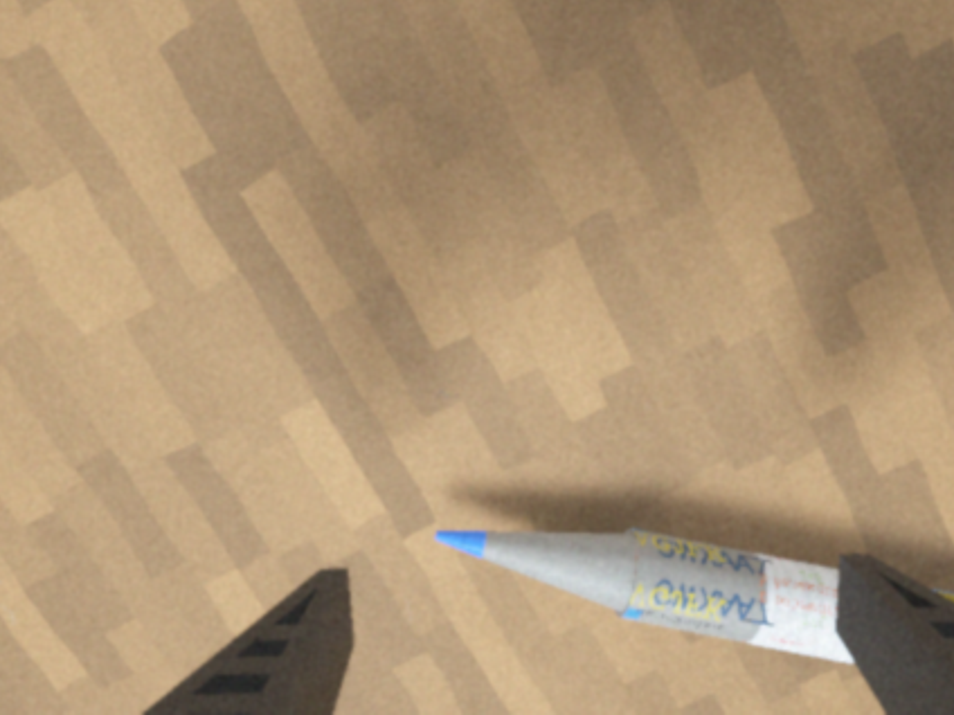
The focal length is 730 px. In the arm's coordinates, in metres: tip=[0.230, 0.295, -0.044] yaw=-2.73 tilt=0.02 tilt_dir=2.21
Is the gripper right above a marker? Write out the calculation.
Marker: at (743, 592)
Going straight down, the gripper lands at: (574, 490)
Error right in the image ~ 0.031 m
Error up in the image ~ -0.014 m
Image right, in the arm's axes = (cos(yaw), sin(yaw)) = (cos(-2.73), sin(-2.73)) = (-0.916, -0.400)
Image up, in the arm's axes = (-sin(yaw), cos(yaw)) = (0.400, -0.916)
Move = error right * image right + error up * image up = 0.031 * (-0.916, -0.400) + (-0.014) * (0.400, -0.916) = (-0.034, 0.000) m
Target = tip + move = (0.230, 0.295) + (-0.034, 0.000) = (0.196, 0.295) m
Distance to move = sqrt((-0.034)**2 + 0.000**2) = 0.034 m
Lined up (within 0.02 m)? 0.034 >= 0.02, so no
